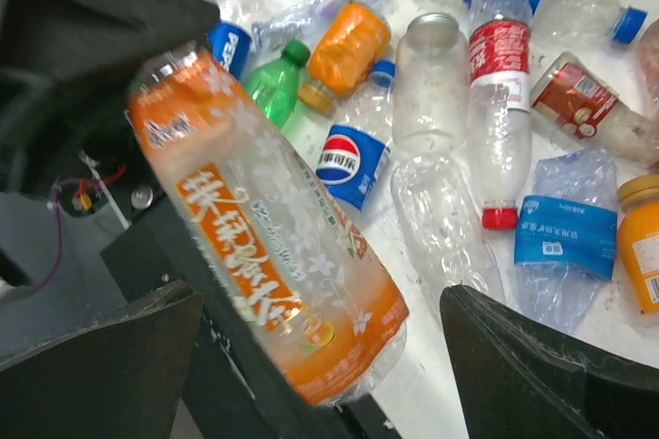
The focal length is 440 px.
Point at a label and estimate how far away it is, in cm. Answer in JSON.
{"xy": [566, 230], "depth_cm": 39.0}
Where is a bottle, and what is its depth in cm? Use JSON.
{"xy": [304, 281], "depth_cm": 20.8}
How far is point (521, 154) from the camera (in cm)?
39.4
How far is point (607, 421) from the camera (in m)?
0.063
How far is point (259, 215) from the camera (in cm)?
20.3
